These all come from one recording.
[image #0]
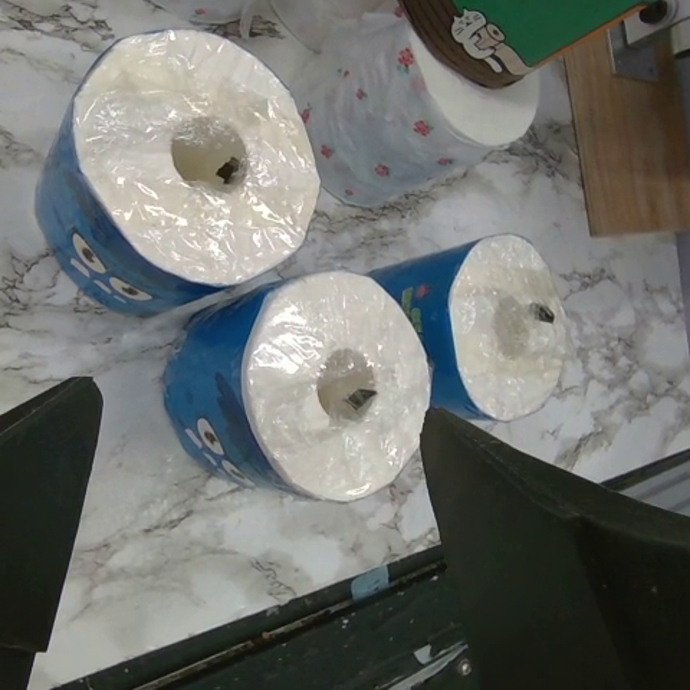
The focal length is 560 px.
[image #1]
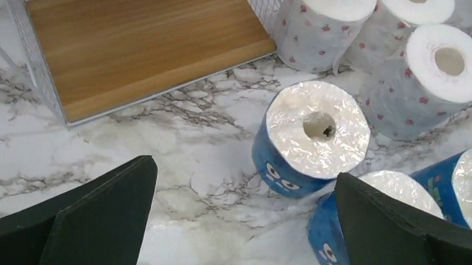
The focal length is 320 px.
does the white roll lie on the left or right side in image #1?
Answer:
right
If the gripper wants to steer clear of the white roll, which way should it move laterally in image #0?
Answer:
left
